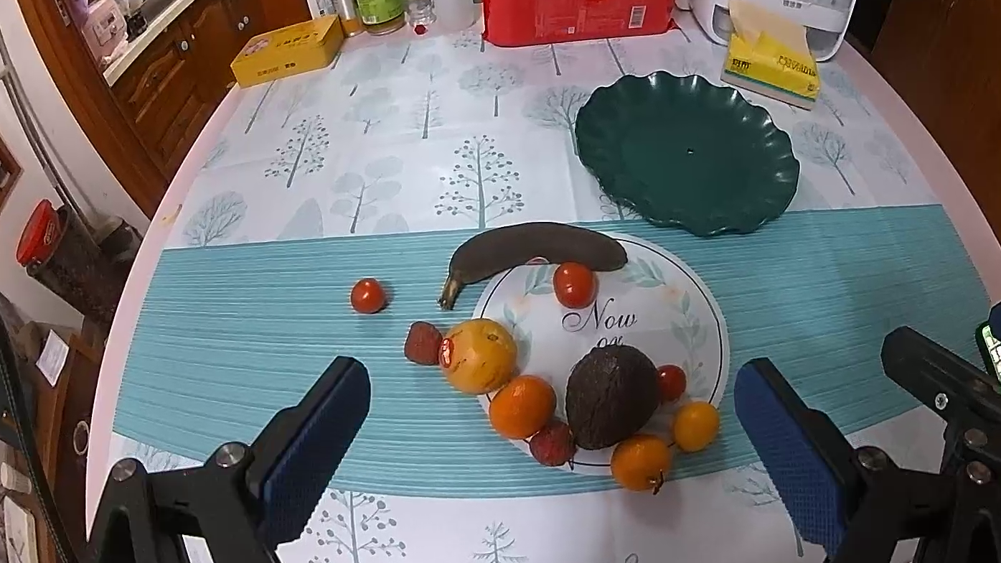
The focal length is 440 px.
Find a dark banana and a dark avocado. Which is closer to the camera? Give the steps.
Dark banana: at (535, 247), depth ≈ 35.2 cm
Dark avocado: at (611, 395), depth ≈ 25.8 cm
Comparison: 25.8 < 35.2
Answer: dark avocado
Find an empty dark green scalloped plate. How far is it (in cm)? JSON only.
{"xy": [687, 152], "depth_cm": 44.8}
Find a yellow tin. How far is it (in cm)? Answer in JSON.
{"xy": [283, 48], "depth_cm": 55.1}
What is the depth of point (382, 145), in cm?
46.8
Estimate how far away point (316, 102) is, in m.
0.529
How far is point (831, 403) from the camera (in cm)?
28.7
